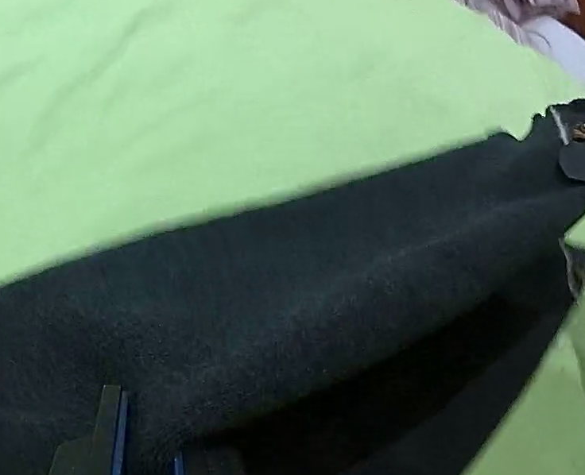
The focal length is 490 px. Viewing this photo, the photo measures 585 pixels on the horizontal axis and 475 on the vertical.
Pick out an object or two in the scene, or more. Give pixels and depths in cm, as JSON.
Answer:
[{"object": "lime-green sheet", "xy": [158, 61], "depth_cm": 29.8}]

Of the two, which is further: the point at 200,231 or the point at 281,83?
the point at 281,83

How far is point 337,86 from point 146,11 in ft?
0.494

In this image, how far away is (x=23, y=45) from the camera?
0.910 feet

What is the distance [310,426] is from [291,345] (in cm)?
5.3

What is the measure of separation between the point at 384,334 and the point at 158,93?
0.706ft

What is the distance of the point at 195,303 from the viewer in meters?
0.138

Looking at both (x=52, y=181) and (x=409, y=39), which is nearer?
(x=52, y=181)

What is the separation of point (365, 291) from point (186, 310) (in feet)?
0.166

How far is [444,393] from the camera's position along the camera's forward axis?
173mm

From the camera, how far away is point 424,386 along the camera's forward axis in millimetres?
171

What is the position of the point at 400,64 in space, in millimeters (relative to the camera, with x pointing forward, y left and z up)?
(365, -91, 134)

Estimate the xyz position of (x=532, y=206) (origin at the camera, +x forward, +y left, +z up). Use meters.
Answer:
(0.172, -0.094, 0.013)

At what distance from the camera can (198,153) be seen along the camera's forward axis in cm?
25.7

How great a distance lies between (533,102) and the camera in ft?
1.317

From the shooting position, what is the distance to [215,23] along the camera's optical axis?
339mm

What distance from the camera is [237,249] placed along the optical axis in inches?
6.20

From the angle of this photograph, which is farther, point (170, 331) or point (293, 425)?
point (293, 425)
